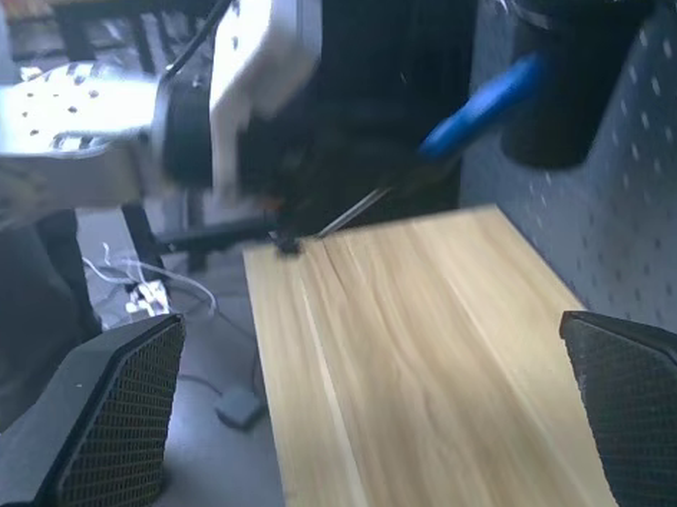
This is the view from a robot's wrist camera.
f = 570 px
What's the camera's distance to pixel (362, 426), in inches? About 14.9 inches.
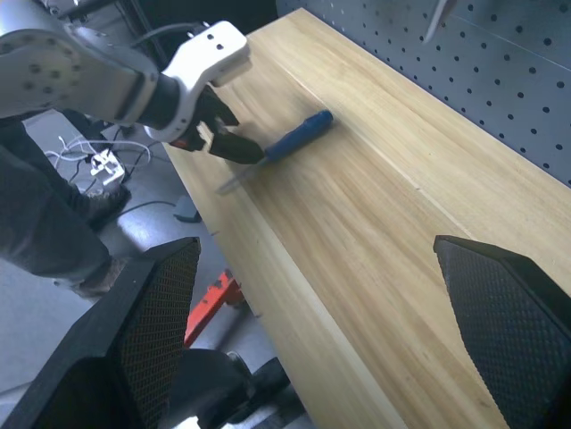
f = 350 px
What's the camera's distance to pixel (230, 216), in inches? About 13.1 inches.
